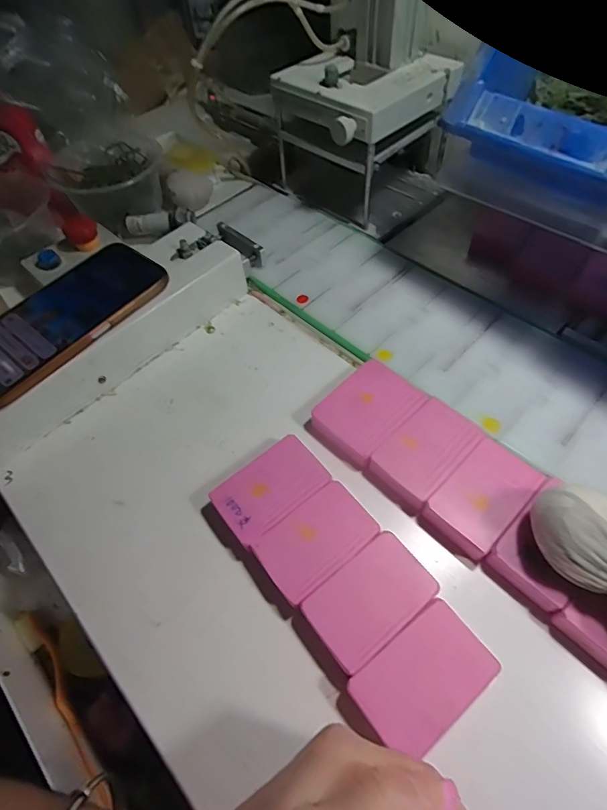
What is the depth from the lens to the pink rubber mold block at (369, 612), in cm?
24.6
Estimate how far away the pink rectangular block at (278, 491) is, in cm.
28.8
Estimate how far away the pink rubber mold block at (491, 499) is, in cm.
27.2
